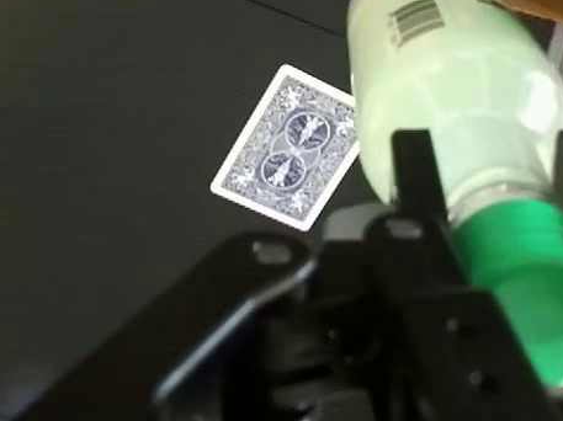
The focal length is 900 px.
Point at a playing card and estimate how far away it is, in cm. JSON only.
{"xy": [292, 153], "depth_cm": 50.4}
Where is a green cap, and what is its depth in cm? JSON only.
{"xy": [522, 248], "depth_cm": 13.4}
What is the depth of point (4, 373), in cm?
55.9
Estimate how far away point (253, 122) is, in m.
0.493
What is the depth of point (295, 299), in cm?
11.6
